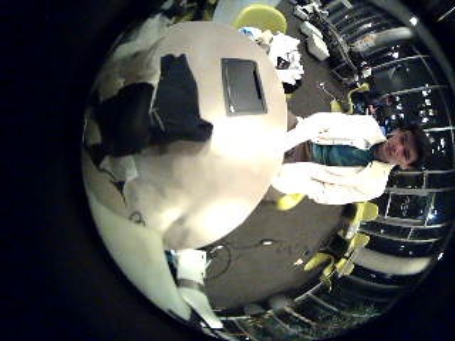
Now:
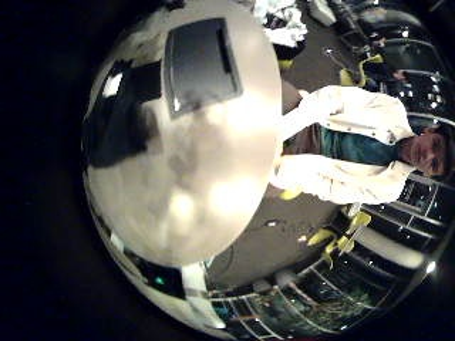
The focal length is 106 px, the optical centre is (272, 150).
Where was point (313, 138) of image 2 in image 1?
[307, 152]
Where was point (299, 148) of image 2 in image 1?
[296, 159]
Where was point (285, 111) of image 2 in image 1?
[288, 129]
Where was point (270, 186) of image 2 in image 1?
[272, 189]
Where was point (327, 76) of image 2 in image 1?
[320, 106]
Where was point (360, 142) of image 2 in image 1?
[343, 151]
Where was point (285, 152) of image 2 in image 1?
[285, 161]
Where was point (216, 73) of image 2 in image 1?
[254, 97]
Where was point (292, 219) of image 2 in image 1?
[288, 241]
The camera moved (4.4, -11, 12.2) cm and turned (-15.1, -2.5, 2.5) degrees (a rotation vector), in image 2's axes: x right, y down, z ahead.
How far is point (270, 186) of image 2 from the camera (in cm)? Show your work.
Match in image 1: (272, 189)
Lens distortion: small
Without the rotation = (272, 189) rotated by (15.1, 2.5, -2.5) degrees = (278, 159)
Parallax in y = 159 − 186 = -27 px
Pixels from centre = 159 − 150 = 9 px
Depth = (focal length × move down − pixels from centre × move ahead) / parallax = (106 × (-11) − 9 × 12.2) / (-27) = (-1166 − 109.8) / (-27) = -1275.8 / (-27) = 47.3 cm
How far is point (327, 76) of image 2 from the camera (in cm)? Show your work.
Match in image 1: (320, 106)
Lens distortion: too large to triangulate
Depth by eye ≈ 127.4 cm
